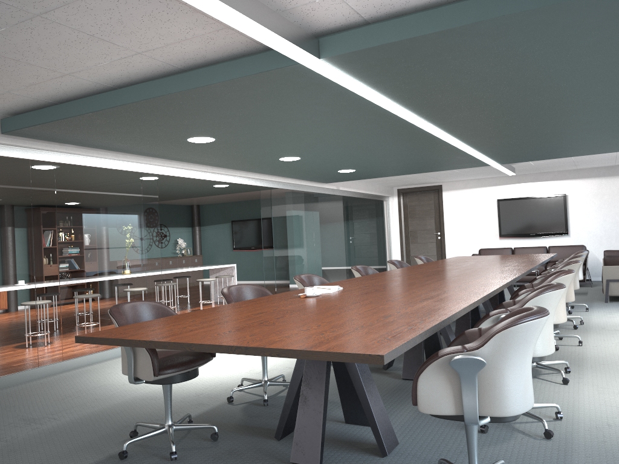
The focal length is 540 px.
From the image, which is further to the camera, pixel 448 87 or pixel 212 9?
pixel 448 87

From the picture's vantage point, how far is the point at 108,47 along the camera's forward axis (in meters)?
3.00

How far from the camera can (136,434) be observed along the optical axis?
300 centimetres

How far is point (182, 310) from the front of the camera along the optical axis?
9003 mm

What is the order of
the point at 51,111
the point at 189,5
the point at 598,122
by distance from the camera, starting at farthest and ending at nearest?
the point at 598,122, the point at 51,111, the point at 189,5

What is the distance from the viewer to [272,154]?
5.93 m

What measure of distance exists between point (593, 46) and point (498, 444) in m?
2.17

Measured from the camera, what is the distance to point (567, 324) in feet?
19.3

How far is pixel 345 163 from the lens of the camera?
6932mm

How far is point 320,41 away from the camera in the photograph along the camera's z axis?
2.89m

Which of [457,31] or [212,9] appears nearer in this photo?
[212,9]

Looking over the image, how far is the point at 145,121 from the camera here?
4.12 metres

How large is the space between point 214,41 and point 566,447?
277 centimetres

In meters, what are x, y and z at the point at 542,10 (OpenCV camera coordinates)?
(1.04, -0.99, 2.40)

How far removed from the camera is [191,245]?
15036 mm

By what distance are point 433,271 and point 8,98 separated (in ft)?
12.4

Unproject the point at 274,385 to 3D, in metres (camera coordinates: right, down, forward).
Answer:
(-0.24, 1.05, 3.68)

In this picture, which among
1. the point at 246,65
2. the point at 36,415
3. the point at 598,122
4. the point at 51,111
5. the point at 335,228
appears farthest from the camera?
the point at 335,228

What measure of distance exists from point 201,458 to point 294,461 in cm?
49

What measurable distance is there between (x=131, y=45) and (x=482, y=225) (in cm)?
968

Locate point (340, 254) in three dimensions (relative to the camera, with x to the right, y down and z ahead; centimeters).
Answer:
(56, 41, 990)

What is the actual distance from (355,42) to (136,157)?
3442 millimetres

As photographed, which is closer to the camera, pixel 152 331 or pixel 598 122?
pixel 152 331
